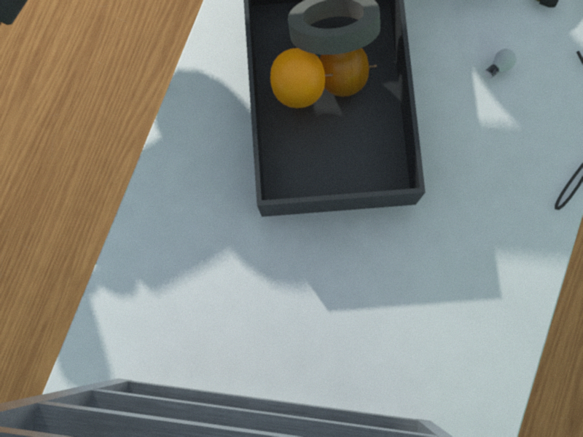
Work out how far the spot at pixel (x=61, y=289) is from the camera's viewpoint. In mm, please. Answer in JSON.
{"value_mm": 1735}
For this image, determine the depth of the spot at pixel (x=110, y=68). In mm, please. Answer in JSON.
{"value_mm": 1839}
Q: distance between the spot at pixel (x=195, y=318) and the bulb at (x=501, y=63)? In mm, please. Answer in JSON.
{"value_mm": 514}
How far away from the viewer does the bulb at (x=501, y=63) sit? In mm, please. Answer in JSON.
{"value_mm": 864}
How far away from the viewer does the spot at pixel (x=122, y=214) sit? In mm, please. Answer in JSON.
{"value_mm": 870}
